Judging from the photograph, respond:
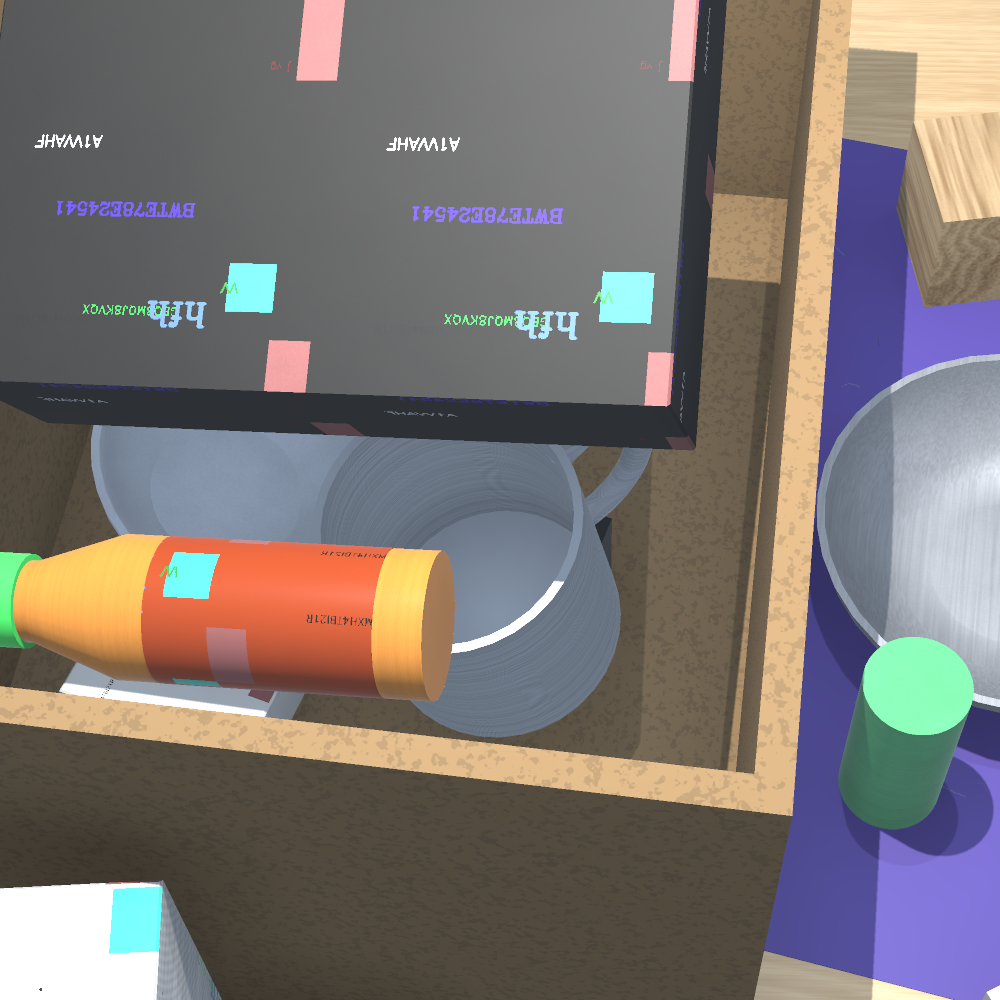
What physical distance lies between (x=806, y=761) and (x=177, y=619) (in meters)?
0.263

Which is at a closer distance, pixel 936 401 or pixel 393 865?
pixel 393 865

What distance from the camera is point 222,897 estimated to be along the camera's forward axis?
1.984 ft

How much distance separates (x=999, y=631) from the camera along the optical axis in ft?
2.497

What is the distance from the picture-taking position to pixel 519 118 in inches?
22.60

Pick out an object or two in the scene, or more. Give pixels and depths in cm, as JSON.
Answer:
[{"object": "bottle", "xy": [240, 614], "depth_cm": 59.1}]

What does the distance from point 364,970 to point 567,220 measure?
0.253 m

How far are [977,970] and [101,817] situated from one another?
0.318 m

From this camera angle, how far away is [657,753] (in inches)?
29.16

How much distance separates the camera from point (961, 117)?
833mm

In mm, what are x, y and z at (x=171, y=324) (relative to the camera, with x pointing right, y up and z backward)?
(-97, 52, -586)

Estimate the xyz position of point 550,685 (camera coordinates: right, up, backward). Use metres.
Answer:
(0.017, -0.064, -0.681)

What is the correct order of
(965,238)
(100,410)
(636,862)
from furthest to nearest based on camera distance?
(965,238), (100,410), (636,862)

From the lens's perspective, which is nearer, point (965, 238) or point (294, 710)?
point (294, 710)

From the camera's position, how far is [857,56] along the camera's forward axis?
3.055 ft

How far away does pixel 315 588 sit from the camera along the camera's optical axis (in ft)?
1.932

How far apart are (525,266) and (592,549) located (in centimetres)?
12.3

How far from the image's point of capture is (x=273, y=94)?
1.942 feet
